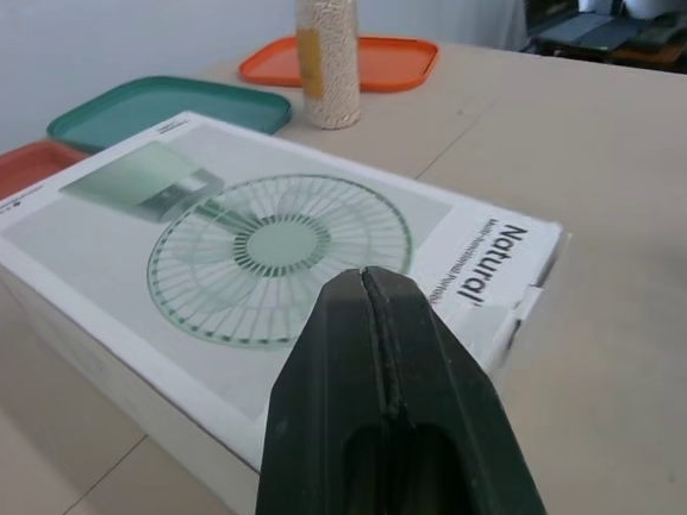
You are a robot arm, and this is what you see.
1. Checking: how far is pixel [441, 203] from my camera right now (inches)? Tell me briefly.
The depth of pixel [441, 203] is 8.7 inches.
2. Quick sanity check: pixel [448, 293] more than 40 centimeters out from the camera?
no
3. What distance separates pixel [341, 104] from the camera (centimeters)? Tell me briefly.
Pixel [341, 104] appears at a camera distance of 48.1 centimeters.
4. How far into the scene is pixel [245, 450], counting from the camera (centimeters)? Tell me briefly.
Pixel [245, 450] appears at a camera distance of 13.6 centimeters.
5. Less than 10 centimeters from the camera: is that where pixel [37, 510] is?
no
